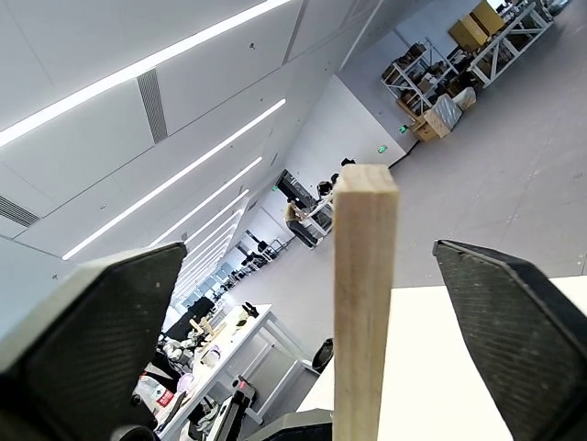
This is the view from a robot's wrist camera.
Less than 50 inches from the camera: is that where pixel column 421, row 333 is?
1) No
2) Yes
2)
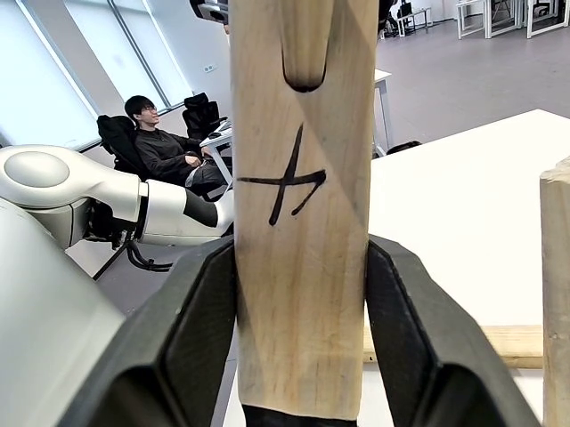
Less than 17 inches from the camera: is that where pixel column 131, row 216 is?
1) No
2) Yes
2)
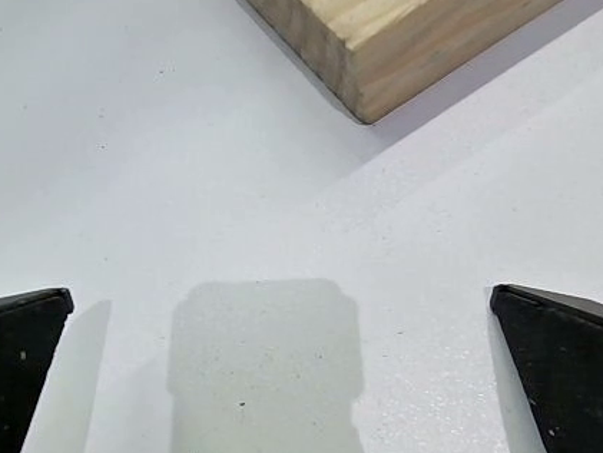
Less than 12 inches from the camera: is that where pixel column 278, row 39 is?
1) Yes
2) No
1)
